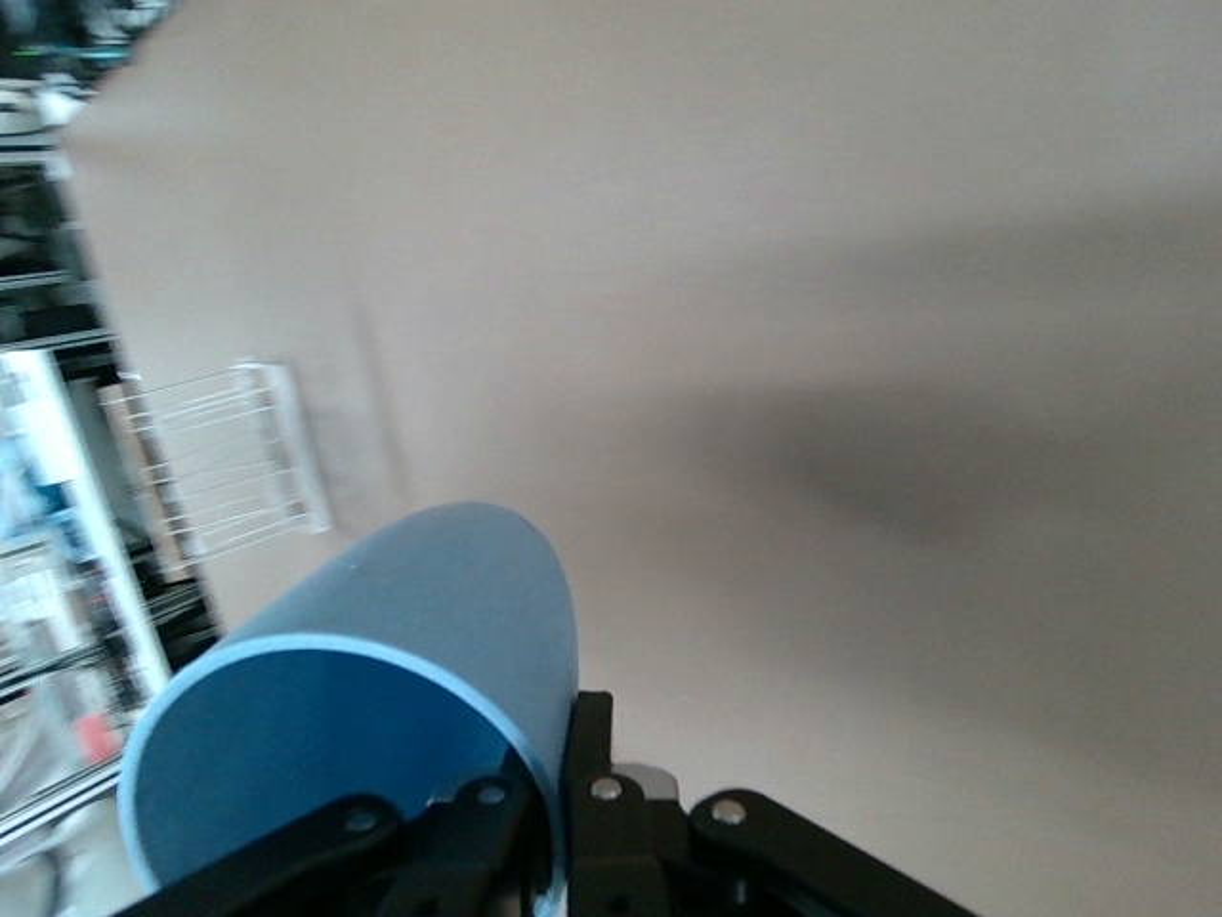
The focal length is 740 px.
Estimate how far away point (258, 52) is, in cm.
74.7
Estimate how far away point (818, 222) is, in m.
0.40
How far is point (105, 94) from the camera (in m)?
1.09
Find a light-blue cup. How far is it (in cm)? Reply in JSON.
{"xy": [417, 660], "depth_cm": 11.6}
